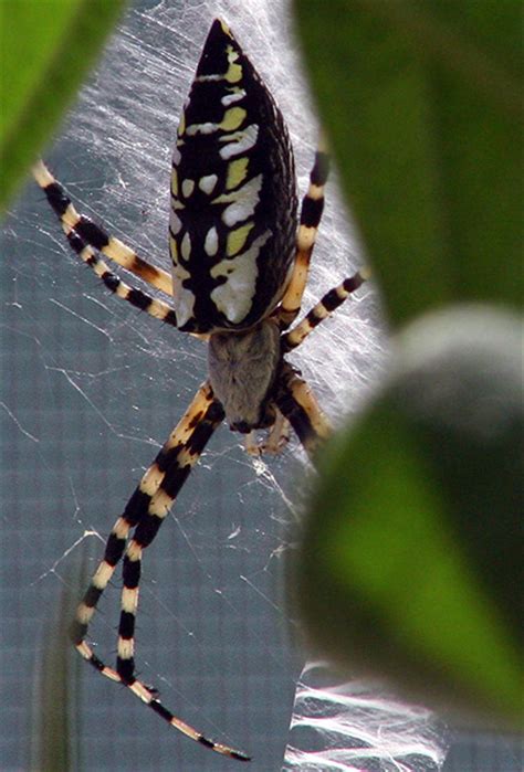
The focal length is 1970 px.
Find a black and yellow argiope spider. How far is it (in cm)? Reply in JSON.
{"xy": [216, 307], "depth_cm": 11.6}
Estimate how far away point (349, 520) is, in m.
0.05
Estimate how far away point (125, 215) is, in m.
0.17
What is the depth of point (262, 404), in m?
0.13
